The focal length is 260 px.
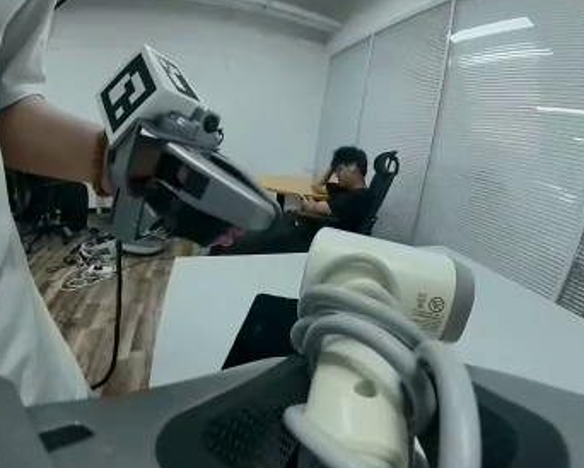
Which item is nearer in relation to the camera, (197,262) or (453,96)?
(197,262)

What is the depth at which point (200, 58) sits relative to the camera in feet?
9.886

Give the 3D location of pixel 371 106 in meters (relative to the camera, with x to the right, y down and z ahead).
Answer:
(0.719, -1.243, 2.290)

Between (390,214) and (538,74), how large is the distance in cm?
144.7

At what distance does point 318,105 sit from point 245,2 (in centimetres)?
162.5

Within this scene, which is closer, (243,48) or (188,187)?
(188,187)

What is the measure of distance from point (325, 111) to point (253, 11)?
1.589 m

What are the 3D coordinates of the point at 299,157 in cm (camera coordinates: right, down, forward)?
(8.5, -106.9, 363.7)

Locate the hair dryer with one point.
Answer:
[388, 292]

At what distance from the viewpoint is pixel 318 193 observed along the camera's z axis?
6.238 feet

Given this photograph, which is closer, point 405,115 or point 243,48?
point 405,115

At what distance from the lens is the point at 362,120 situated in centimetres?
243.5

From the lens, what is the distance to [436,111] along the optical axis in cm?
151.6

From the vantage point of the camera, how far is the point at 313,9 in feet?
9.530

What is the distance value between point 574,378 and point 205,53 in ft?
13.446

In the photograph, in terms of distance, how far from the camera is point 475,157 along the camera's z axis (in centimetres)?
123.8

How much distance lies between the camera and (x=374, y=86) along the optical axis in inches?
88.04

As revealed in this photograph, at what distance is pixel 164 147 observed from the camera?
198 millimetres
